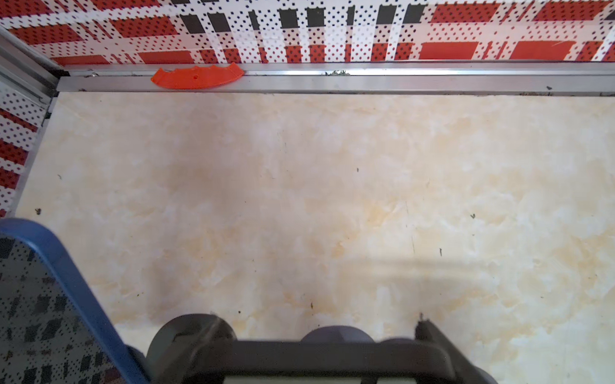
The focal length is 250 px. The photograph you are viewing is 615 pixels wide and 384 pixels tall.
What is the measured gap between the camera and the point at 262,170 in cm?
26.7

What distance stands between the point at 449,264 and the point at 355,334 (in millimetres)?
105

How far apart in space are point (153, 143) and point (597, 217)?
462mm

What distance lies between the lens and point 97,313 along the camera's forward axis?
10.8 cm

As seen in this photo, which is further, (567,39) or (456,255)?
(567,39)

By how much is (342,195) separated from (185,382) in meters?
0.201

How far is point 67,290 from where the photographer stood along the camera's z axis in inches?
3.83

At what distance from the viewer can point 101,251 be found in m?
0.256

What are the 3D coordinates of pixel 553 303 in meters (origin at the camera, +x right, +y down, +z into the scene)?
(0.219, 0.093, 0.208)

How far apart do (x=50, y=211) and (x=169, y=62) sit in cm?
21.1

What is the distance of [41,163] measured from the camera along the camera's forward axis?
29.1 centimetres

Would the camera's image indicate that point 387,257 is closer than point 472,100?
Yes

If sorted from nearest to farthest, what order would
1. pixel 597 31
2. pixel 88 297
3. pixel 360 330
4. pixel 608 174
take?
pixel 88 297, pixel 360 330, pixel 608 174, pixel 597 31

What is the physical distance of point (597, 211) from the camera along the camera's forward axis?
22.7 cm

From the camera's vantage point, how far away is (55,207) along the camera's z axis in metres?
0.274

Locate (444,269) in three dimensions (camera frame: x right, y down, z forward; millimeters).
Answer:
(128, 68, 224)

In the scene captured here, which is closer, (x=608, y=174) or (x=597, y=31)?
(x=608, y=174)

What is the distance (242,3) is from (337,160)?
0.613 feet

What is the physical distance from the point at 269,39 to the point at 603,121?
0.386 m

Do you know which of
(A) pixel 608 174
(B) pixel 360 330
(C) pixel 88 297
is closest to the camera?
(C) pixel 88 297

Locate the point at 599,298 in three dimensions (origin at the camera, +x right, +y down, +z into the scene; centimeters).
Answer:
(26.0, 8.9, 20.5)

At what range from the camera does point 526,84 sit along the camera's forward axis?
287 mm

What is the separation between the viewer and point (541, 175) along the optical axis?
24.1cm
